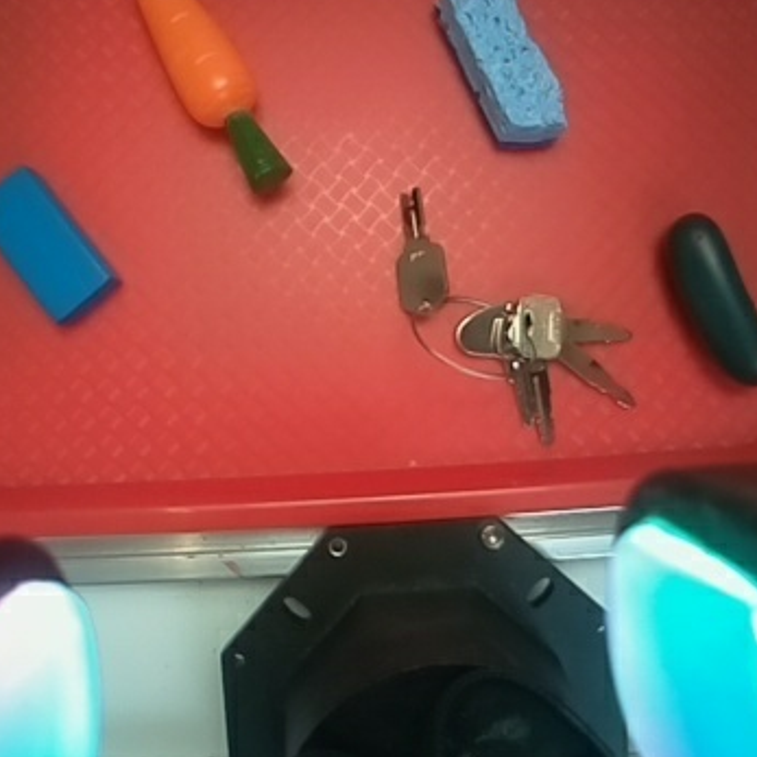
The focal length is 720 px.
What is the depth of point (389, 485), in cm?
28.5
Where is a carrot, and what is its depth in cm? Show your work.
Position in the image: (212, 81)
Endpoints: (172, 80), (229, 44)
Apparent size = sqrt((229 - 172)^2 + (80 - 44)^2) = 67 px
True size ≈ 2.8 cm
Distance from the camera = focal length * true size / apparent size = 720 * 2.8 / 67 = 30.1 cm
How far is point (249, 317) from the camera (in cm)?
29.5
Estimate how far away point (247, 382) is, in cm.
29.3
